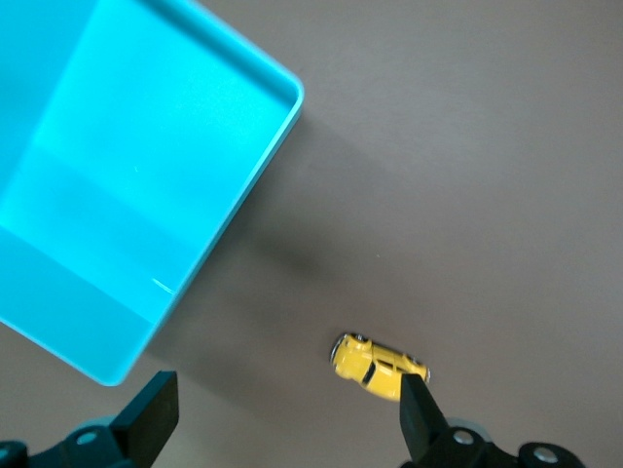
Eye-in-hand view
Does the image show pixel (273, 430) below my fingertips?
Yes.
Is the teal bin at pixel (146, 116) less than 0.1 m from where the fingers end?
No.
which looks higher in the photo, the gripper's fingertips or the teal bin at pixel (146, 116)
The teal bin at pixel (146, 116).
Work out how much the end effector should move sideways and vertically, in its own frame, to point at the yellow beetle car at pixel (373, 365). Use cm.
Right: 7.2 cm and down: 9.2 cm.
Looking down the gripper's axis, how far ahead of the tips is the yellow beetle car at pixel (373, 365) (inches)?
8.9 in.
